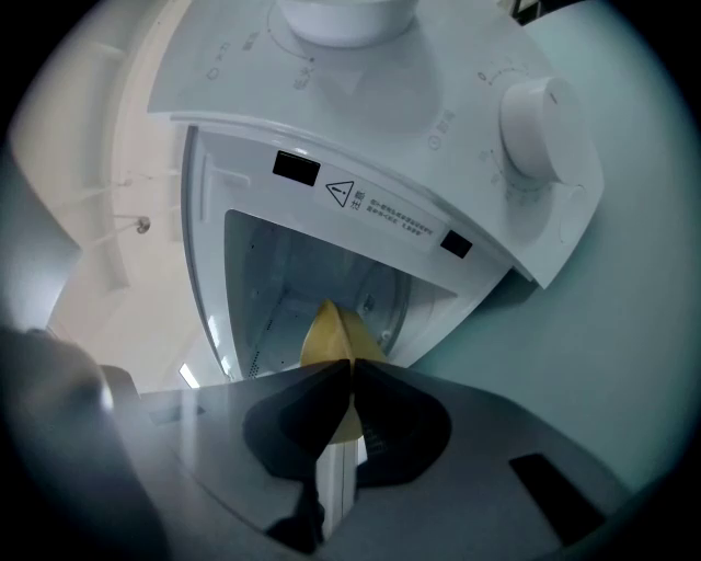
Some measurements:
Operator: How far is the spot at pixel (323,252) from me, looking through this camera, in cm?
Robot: around 38.3 centimetres
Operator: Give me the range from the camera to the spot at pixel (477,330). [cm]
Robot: around 13.9 centimetres
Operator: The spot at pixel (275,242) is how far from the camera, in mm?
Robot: around 289 millimetres
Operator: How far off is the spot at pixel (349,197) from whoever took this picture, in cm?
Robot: around 8.0 centimetres
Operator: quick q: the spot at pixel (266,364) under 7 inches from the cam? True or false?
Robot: false
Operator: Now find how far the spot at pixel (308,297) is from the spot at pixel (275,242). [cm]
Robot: around 19.8 centimetres
